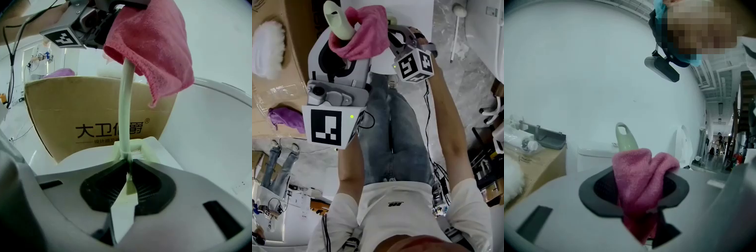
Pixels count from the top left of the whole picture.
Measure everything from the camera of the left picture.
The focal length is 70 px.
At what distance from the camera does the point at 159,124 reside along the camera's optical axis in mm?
467

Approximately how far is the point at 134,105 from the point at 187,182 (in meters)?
0.337

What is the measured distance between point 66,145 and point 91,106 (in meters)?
0.273

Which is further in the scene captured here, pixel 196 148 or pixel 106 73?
pixel 106 73

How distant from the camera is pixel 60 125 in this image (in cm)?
28.1

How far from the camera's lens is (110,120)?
34.9cm

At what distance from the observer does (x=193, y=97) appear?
0.184 metres

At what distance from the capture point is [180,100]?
23.5cm

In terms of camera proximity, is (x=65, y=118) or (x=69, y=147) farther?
(x=69, y=147)

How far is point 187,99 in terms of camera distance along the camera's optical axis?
20.5 cm

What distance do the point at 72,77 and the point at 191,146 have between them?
1.626ft

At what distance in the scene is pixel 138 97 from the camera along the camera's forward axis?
0.325 metres

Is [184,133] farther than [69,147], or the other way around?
[69,147]

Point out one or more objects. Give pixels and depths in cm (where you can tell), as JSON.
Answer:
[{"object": "box", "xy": [93, 123], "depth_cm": 33.1}, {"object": "purple cloth", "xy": [59, 73]}, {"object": "brush", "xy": [126, 113]}]

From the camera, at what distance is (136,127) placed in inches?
16.67

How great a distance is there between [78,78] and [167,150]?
1.557 ft

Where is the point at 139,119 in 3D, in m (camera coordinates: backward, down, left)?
(-0.402, -0.034, -0.075)

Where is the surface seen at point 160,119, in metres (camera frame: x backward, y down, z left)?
(-0.443, -0.042, -0.221)
